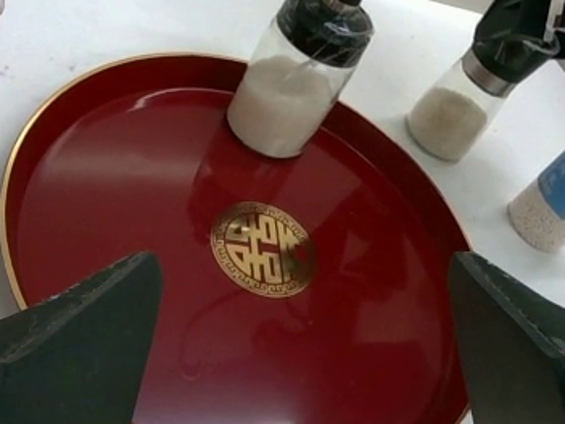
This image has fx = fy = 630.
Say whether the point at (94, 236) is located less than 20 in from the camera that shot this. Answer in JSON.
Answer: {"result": true}
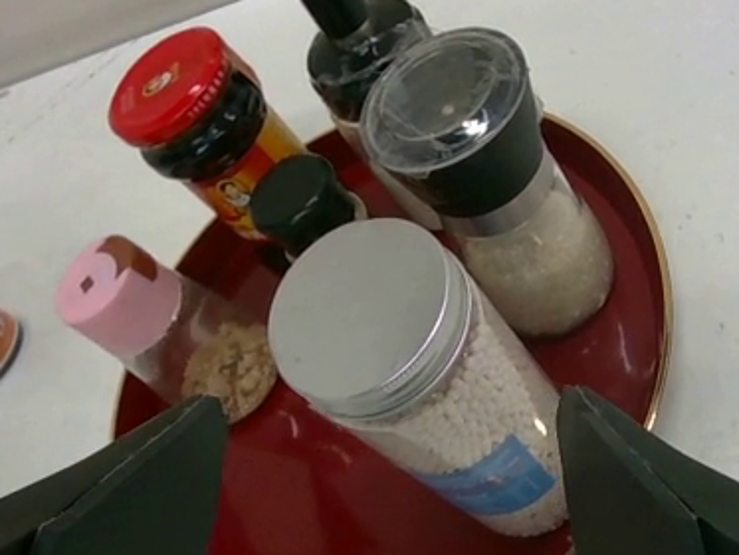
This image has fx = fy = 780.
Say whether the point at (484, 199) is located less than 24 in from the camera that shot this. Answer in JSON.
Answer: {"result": true}
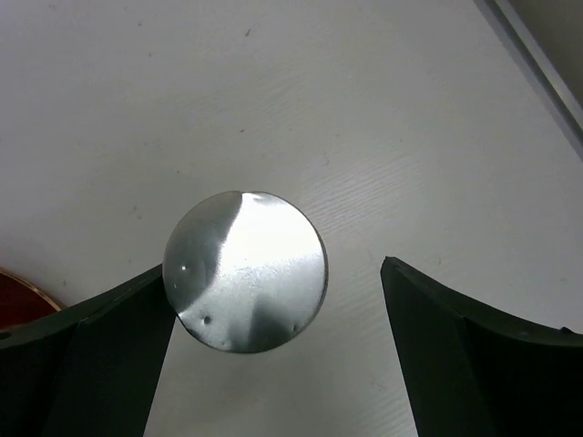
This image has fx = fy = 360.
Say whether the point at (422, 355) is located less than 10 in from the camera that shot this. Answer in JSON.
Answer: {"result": true}
